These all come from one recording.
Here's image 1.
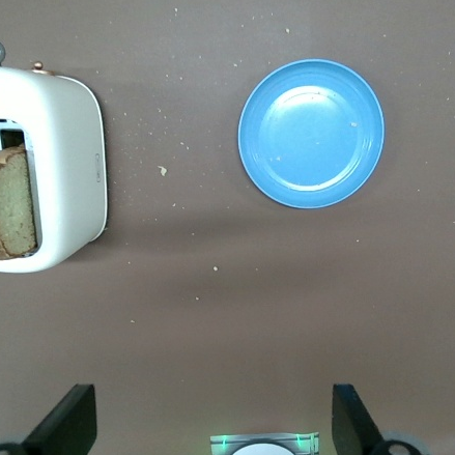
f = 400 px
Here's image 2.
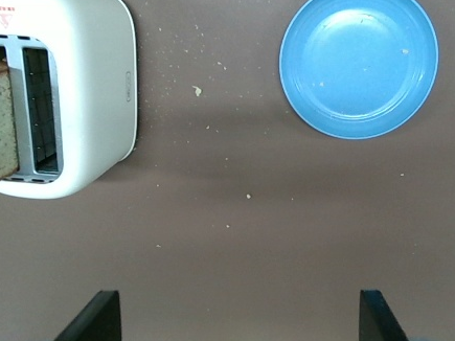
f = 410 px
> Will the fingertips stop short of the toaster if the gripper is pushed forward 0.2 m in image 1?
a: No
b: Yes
b: Yes
